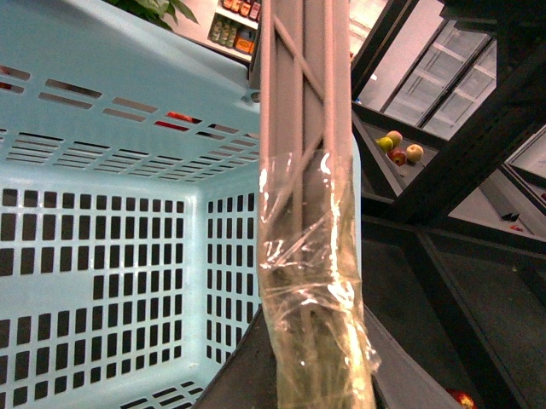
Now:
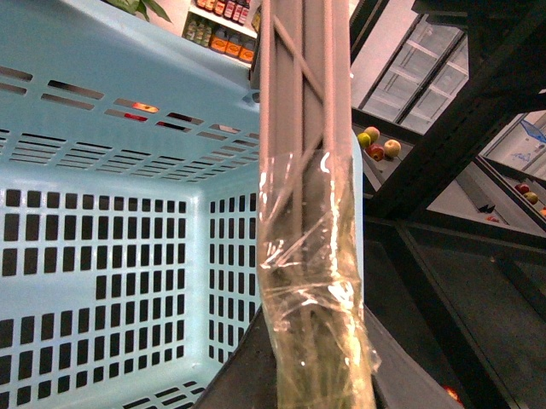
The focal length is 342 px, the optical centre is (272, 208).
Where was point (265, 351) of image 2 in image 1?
on the gripper
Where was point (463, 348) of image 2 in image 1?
[481, 356]
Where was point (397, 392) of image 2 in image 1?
on the gripper
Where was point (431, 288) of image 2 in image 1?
[449, 295]
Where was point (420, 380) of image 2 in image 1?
on the gripper
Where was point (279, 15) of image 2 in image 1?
moved
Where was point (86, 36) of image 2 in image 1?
moved
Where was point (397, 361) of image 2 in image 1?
on the gripper
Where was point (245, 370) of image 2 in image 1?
on the gripper
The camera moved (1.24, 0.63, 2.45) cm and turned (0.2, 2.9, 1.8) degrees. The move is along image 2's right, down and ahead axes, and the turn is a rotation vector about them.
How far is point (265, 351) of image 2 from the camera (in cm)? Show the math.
In image 1: it moves with the camera, so can't triangulate
Depth by eye ≈ 7.0 cm
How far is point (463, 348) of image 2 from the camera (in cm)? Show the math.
In image 1: (481, 356)
Lens distortion: small
Without the rotation = (481, 356) rotated by (-0.2, -2.9, -1.8) degrees = (463, 347)
Disparity in y = 347 - 348 = -1 px, too small to triangulate
Depth by eye ≈ 78.4 cm
